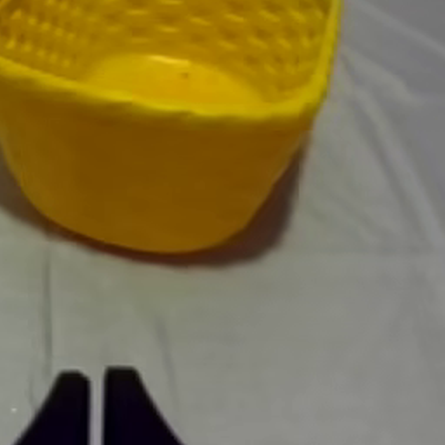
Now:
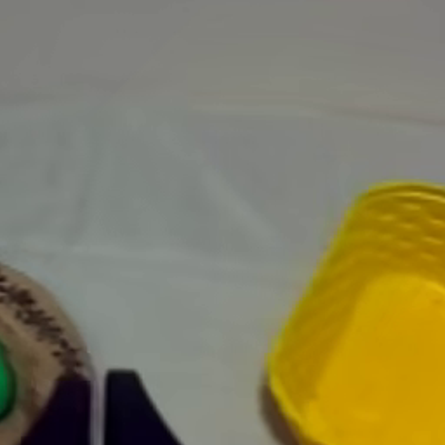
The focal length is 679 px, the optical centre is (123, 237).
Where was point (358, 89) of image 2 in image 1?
out of view
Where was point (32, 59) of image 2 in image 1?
out of view
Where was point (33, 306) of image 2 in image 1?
out of view
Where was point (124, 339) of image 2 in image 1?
out of view
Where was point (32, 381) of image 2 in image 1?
out of view
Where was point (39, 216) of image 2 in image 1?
out of view
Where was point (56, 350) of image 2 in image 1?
out of view
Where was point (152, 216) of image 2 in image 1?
out of view
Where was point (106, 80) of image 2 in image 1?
out of view
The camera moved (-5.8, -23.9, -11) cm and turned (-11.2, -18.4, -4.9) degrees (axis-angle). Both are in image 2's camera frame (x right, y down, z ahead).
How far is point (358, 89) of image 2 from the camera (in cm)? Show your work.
Match in image 1: out of view, so can't triangulate
Depth by eye ≈ 60.3 cm
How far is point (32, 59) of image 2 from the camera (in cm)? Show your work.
Match in image 1: out of view, so can't triangulate
Depth by eye ≈ 66.8 cm
